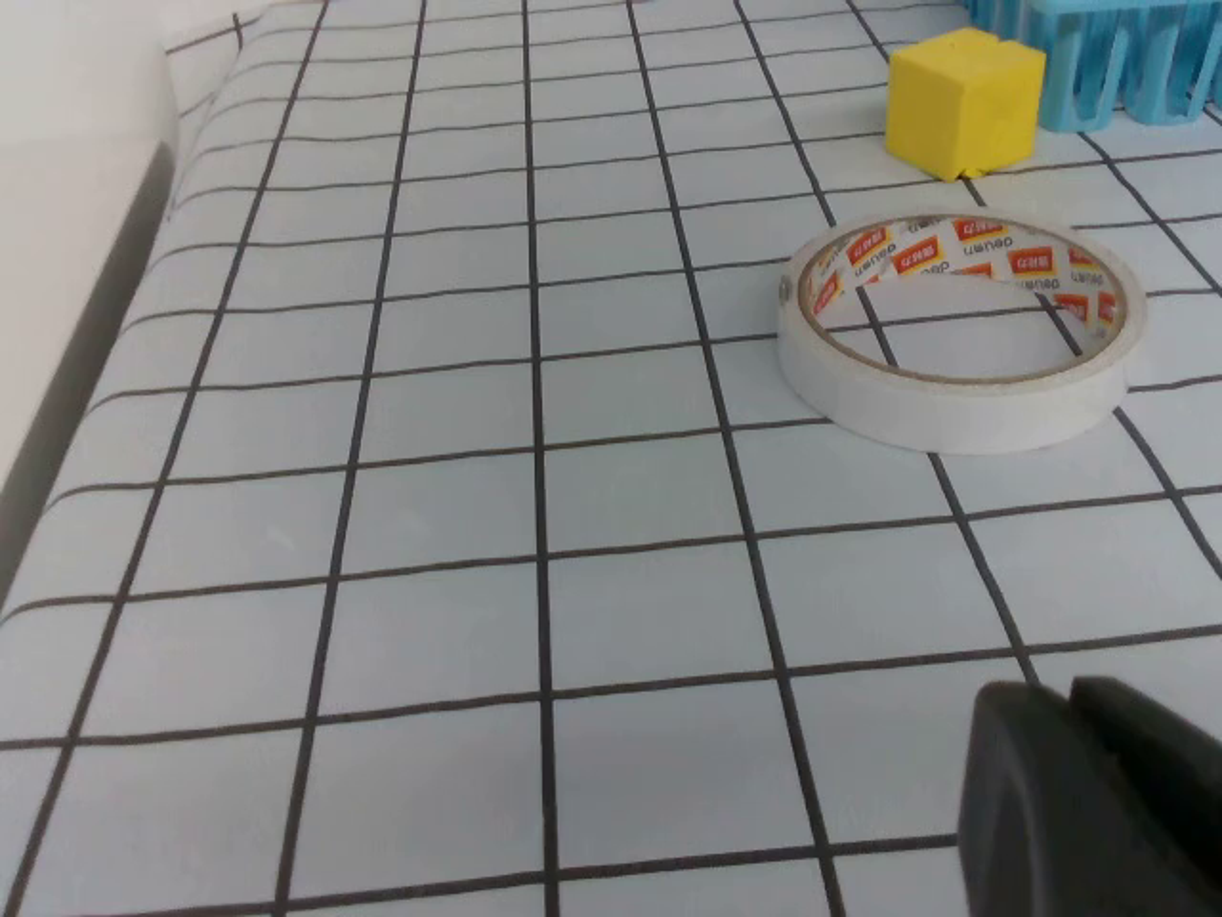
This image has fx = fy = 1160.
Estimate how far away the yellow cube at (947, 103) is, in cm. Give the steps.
Physical size ≈ 4.8 cm
Edge pixels: (888, 97), (1036, 112)
Size in pixels = √((1036 - 888)² + (112 - 97)²) = 149 px
Depth = focal length · physical size / size in pixels = 1160 · 4.8 / 149 = 37.4 cm
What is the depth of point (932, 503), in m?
0.27
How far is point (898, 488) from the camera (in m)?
0.28
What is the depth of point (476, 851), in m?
0.21
